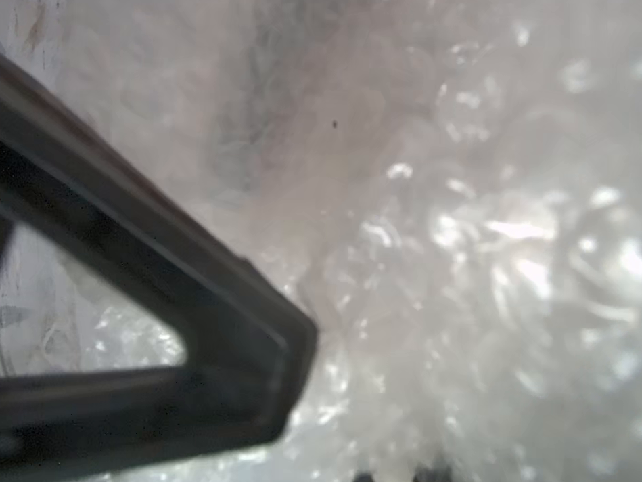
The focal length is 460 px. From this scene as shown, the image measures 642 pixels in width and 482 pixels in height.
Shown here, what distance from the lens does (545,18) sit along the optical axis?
0.257ft

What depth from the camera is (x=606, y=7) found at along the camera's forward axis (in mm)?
70

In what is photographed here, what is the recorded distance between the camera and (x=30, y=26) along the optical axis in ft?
1.32

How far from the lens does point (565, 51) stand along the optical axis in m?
0.07

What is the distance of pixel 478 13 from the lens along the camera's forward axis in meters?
0.09

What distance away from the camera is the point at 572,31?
0.07m

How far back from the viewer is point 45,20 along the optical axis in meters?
0.37

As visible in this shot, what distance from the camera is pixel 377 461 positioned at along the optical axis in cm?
11.4

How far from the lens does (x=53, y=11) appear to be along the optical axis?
354 mm
